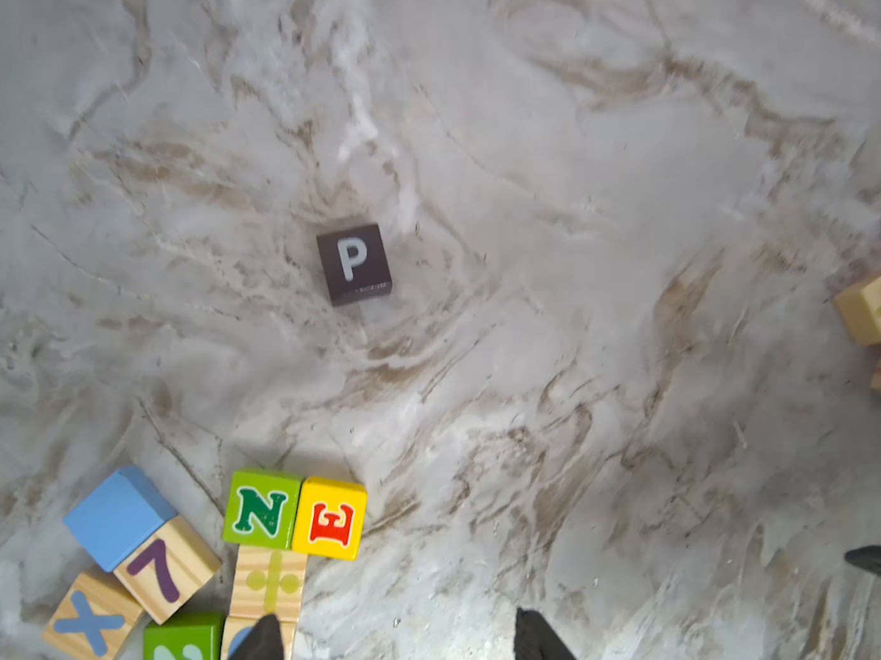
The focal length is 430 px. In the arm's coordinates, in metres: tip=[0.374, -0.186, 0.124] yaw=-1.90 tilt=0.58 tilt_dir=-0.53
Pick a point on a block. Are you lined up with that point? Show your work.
Block: at (329, 524)
Where the gripper would land: (375, 528)
Gap right in the image ≈ -0.021 m
Gap up in the image ≈ 0.006 m
Image right, in the arm's axes = (cos(yaw), sin(yaw)) = (cos(-1.90), sin(-1.90)) = (-0.323, -0.946)
Image up, in the arm's axes = (-sin(yaw), cos(yaw)) = (0.946, -0.323)
Move = gap right × image right + gap up × image up = -0.021 × (-0.323, -0.946) + 0.006 × (0.946, -0.323) = (0.012, 0.018) m
Target = tip + move = (0.374, -0.186) + (0.012, 0.018) = (0.386, -0.168) m
Length of the move = √(0.012² + 0.018²) = 0.022 m
Lined up (within 0.02 m)? 0.022 ≥ 0.02, so no
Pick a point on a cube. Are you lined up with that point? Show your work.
Cube: at (181, 659)
Where the gripper would land: (375, 528)
Gap right in the image ≈ -0.082 m
Gap up in the image ≈ -0.045 m
Image right, in the arm's axes = (cos(yaw), sin(yaw)) = (cos(-1.90), sin(-1.90)) = (-0.323, -0.946)
Image up, in the arm's axes = (-sin(yaw), cos(yaw)) = (0.946, -0.323)
Move = gap right × image right + gap up × image up = -0.082 × (-0.323, -0.946) + (-0.045) × (0.946, -0.323) = (-0.016, 0.092) m
Target = tip + move = (0.374, -0.186) + (-0.016, 0.092) = (0.358, -0.094) m
Length of the move = √((-0.016)² + 0.092²) = 0.093 m
Lined up (within 0.02 m)? 0.093 ≥ 0.02, so no
